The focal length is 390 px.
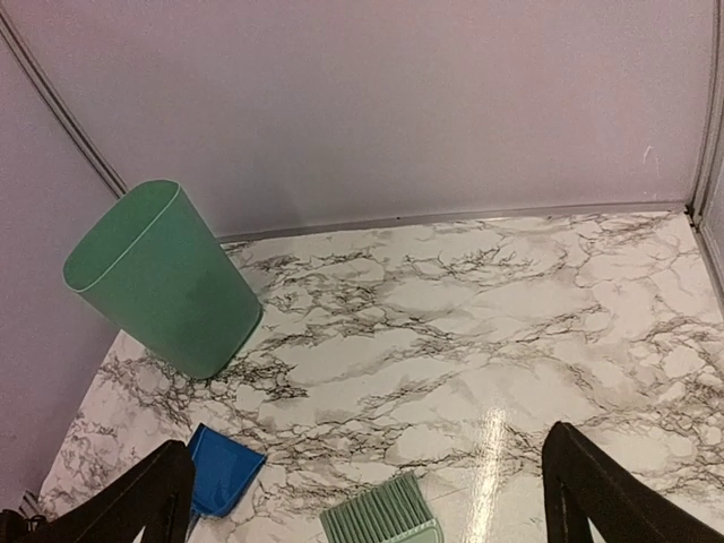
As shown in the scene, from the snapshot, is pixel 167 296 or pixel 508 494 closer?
pixel 508 494

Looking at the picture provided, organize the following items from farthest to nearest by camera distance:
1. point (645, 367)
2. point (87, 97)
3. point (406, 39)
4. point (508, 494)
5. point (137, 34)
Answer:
point (87, 97)
point (137, 34)
point (406, 39)
point (645, 367)
point (508, 494)

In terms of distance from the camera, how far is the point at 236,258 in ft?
2.59

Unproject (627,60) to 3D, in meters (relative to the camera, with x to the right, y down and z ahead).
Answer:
(0.358, -0.270, 0.370)

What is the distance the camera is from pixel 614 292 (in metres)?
0.43

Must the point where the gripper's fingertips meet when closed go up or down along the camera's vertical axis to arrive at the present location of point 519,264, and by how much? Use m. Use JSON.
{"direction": "up", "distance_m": 0.058}

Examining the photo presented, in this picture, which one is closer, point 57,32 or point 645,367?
point 645,367

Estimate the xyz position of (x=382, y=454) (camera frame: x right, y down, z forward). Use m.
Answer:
(0.035, 0.214, 0.415)

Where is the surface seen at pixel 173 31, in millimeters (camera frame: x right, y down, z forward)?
(-290, -385, 507)

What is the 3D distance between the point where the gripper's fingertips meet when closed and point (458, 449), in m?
0.35

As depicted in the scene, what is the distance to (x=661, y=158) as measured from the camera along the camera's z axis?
0.45 meters

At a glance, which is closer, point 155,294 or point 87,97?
point 155,294

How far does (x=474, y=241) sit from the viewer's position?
583 mm

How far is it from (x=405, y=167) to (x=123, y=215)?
1.565 ft

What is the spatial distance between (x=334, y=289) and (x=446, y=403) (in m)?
0.27

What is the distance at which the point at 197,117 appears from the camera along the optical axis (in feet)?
2.10

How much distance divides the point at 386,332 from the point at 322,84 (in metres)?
0.37

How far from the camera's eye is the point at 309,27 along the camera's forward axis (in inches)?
18.48

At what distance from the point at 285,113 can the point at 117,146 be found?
1.485ft

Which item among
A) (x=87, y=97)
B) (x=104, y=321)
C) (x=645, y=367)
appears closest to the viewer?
(x=645, y=367)

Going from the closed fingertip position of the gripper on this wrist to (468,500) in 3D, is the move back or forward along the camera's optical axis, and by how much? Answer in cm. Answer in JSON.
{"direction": "forward", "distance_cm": 25.1}

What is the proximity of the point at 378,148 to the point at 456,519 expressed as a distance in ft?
1.73

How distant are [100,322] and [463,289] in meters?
0.81

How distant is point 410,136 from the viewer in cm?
56.8

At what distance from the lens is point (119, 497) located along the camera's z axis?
6.3cm

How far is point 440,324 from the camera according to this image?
1.667 feet

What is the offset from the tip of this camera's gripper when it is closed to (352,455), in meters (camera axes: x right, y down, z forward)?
(-0.001, 0.169, 0.334)
